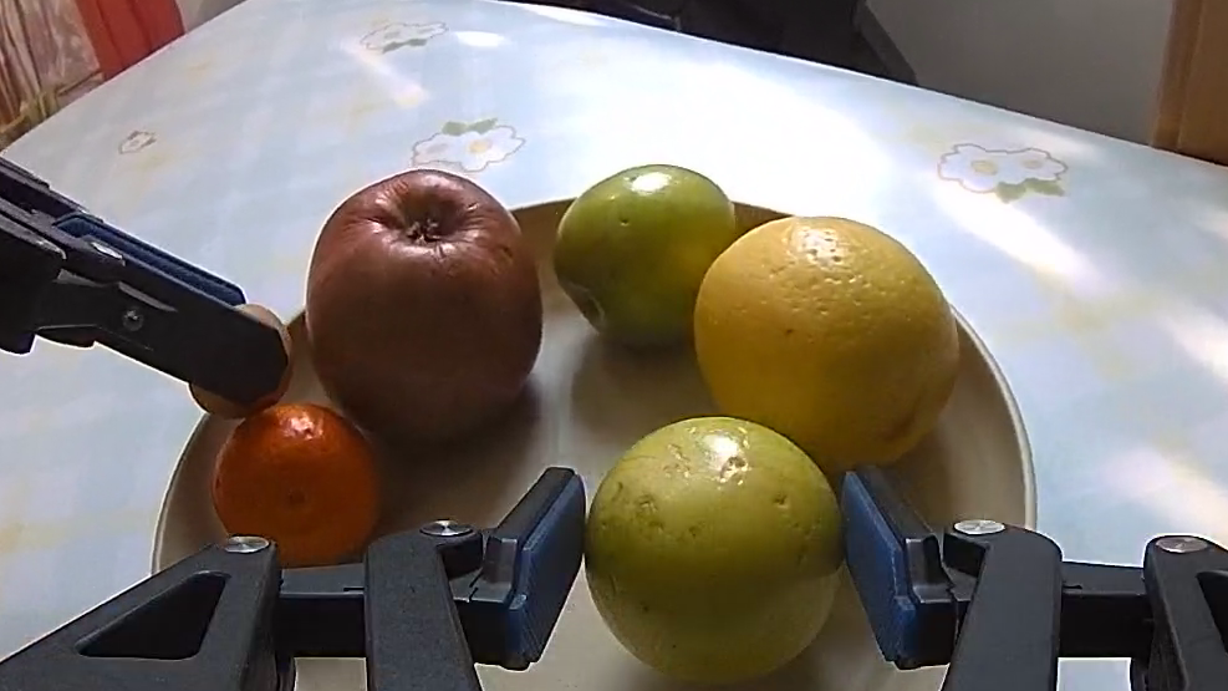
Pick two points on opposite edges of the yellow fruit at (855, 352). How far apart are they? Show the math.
Physical size ≈ 5.7 cm
Edges: (712, 268), (943, 405)
Size in the image = √((943 − 712)² + (405 − 268)²) = 269 px
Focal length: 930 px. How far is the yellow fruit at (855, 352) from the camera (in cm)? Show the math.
Distance from the camera = focal length × physical size / size in the image = 930 × 5.7 / 269 = 19.7 cm
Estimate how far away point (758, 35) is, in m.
0.796
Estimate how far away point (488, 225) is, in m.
0.214
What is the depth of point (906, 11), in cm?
101.6
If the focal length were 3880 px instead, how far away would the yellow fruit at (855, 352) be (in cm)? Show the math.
Distance from the camera = focal length × physical size / size in the image = 3880 × 5.7 / 269 = 82.2 cm
